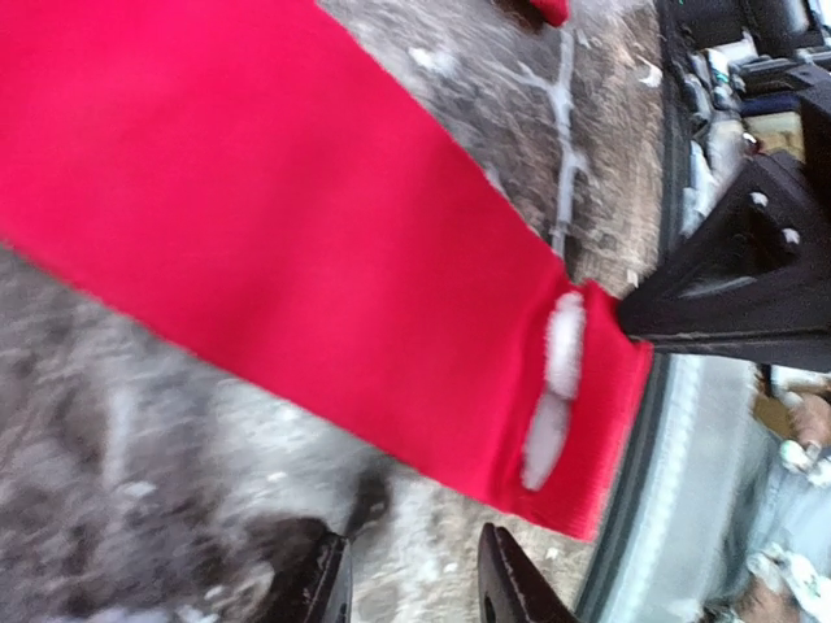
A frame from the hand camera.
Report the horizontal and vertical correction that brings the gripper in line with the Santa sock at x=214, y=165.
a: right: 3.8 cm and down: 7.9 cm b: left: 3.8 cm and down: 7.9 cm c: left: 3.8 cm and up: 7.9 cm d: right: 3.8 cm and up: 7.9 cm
c

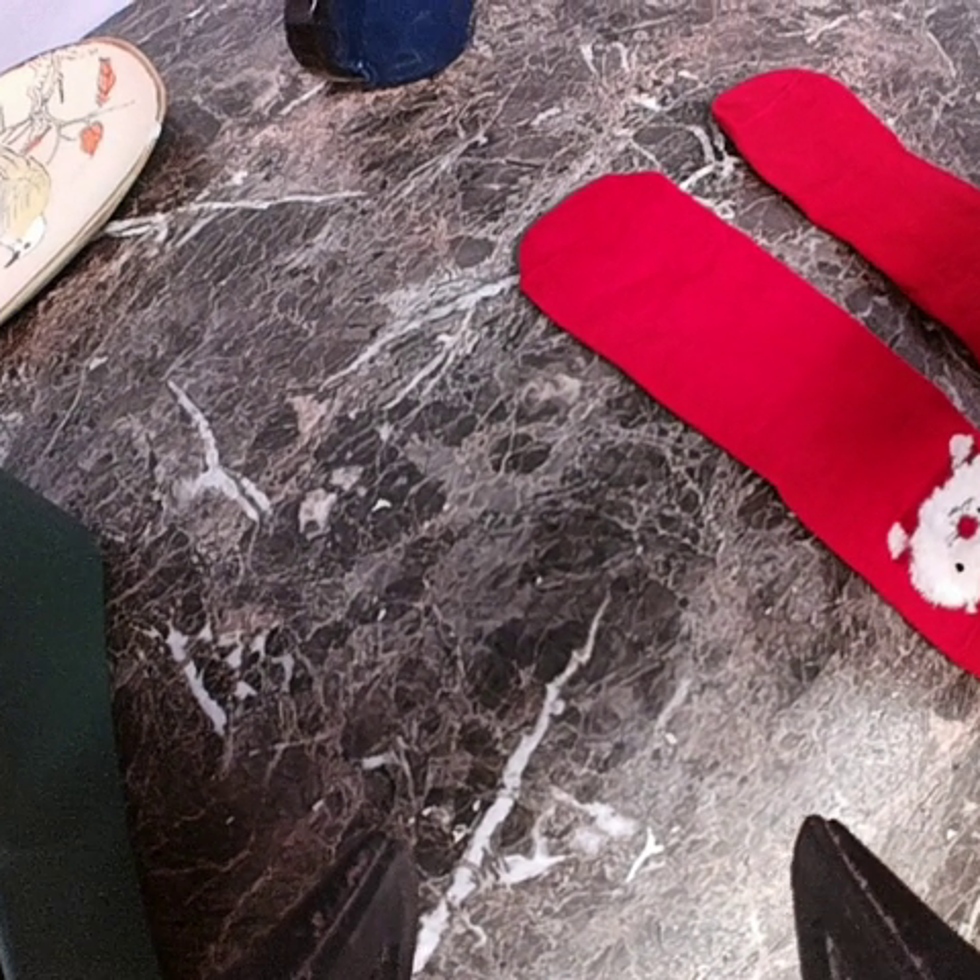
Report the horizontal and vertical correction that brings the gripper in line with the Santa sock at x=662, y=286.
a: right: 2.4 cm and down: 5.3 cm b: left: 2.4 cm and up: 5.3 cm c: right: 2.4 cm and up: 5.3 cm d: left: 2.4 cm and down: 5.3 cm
c

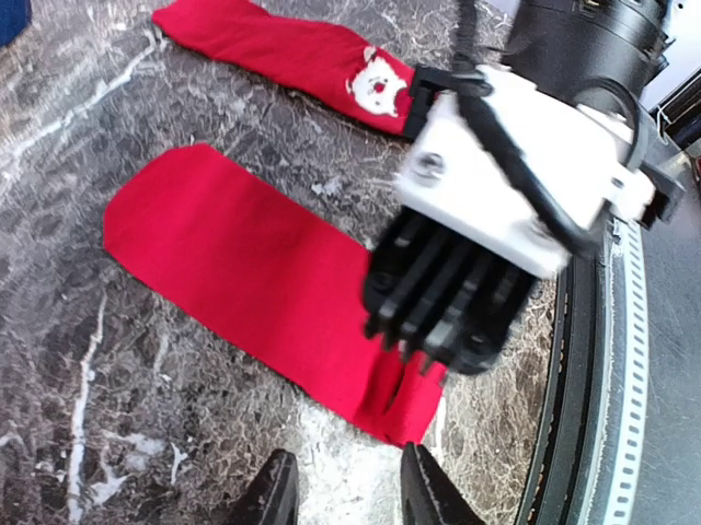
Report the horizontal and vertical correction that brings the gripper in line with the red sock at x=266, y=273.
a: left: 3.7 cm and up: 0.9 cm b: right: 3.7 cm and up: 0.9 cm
a

